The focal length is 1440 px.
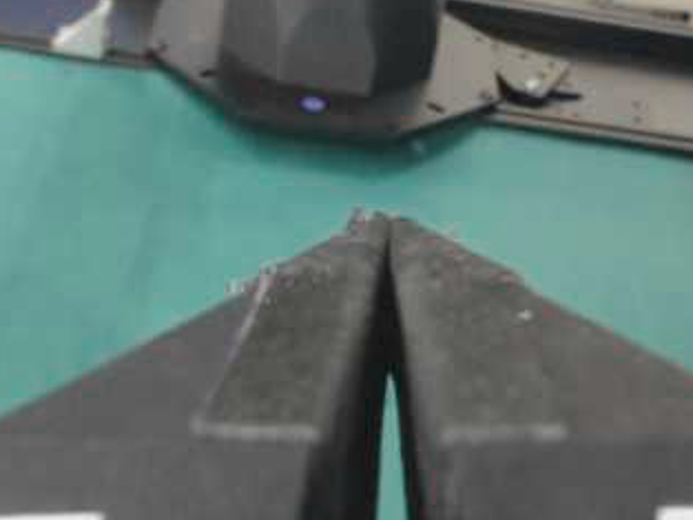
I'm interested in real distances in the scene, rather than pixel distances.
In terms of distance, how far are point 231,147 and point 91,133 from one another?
0.234 ft

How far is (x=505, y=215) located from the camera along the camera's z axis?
739 mm

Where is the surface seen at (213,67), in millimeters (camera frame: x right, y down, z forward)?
(-72, -105, 785)

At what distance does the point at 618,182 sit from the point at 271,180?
197 millimetres

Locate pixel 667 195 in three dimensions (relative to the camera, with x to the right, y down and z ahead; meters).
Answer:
(0.177, -0.035, 0.786)

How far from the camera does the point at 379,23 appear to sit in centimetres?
74.3

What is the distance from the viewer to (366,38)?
2.450 ft

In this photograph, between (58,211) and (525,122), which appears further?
(525,122)

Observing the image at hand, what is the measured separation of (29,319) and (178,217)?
10.7 centimetres

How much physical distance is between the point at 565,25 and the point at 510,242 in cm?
26.1

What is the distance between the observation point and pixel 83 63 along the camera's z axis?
80.1cm

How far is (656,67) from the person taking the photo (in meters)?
0.922

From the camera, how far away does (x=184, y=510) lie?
74 millimetres

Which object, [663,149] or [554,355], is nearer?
[554,355]

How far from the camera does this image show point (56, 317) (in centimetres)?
60.8

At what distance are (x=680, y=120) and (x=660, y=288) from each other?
0.191 meters

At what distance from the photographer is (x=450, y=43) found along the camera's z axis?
85.2 centimetres

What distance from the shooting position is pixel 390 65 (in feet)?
2.506

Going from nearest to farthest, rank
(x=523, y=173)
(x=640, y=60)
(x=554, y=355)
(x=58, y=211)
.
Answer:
1. (x=554, y=355)
2. (x=58, y=211)
3. (x=523, y=173)
4. (x=640, y=60)

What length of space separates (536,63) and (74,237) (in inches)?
13.58

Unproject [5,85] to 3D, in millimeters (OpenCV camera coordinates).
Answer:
(-180, -93, 765)

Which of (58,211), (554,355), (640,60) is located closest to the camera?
(554,355)
